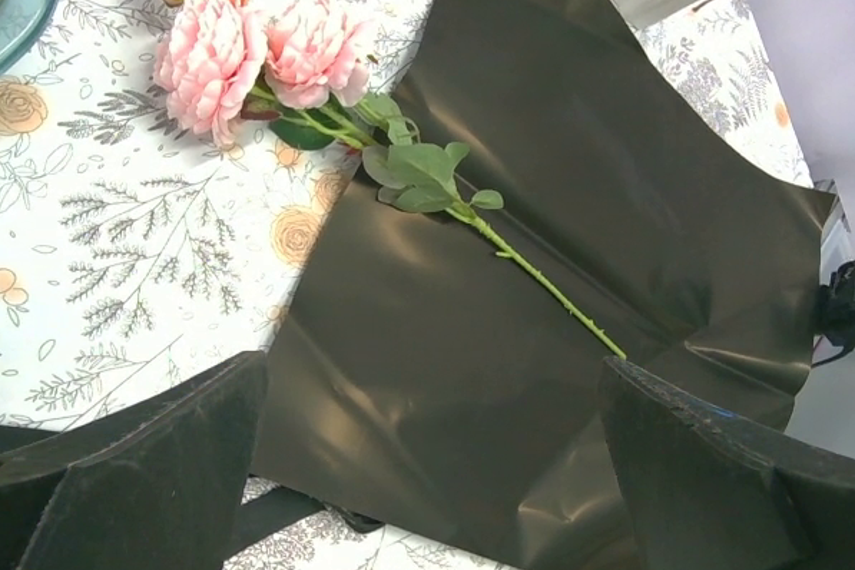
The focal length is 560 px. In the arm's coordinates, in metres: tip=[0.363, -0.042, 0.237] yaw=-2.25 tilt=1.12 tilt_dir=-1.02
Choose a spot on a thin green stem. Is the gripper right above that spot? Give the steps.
Thin green stem: at (480, 225)
Where the gripper would land: (223, 369)
Gap right in the image ≈ 0.179 m
Gap up in the image ≈ 0.111 m
Image right, in the arm's axes = (cos(yaw), sin(yaw)) = (cos(-2.25), sin(-2.25)) = (-0.628, -0.778)
Image up, in the arm's axes = (-sin(yaw), cos(yaw)) = (0.778, -0.628)
Move = gap right × image right + gap up × image up = 0.179 × (-0.628, -0.778) + 0.111 × (0.778, -0.628) = (-0.026, -0.209) m
Target = tip + move = (0.363, -0.042) + (-0.026, -0.209) = (0.337, -0.251) m
Length of the move = √((-0.026)² + (-0.209)²) = 0.211 m
Lined up (within 0.02 m)? 0.211 ≥ 0.02, so no
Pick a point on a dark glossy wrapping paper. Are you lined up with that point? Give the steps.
Dark glossy wrapping paper: at (433, 407)
Where the gripper would land: (223, 369)
Gap right in the image ≈ 0.143 m
Gap up in the image ≈ -0.025 m
Image right, in the arm's axes = (cos(yaw), sin(yaw)) = (cos(-2.25), sin(-2.25)) = (-0.628, -0.778)
Image up, in the arm's axes = (-sin(yaw), cos(yaw)) = (0.778, -0.628)
Move = gap right × image right + gap up × image up = 0.143 × (-0.628, -0.778) + (-0.025) × (0.778, -0.628) = (-0.109, -0.096) m
Target = tip + move = (0.363, -0.042) + (-0.109, -0.096) = (0.254, -0.138) m
Length of the move = √((-0.109)² + (-0.096)²) = 0.145 m
Lined up (within 0.02 m)? 0.145 ≥ 0.02, so no
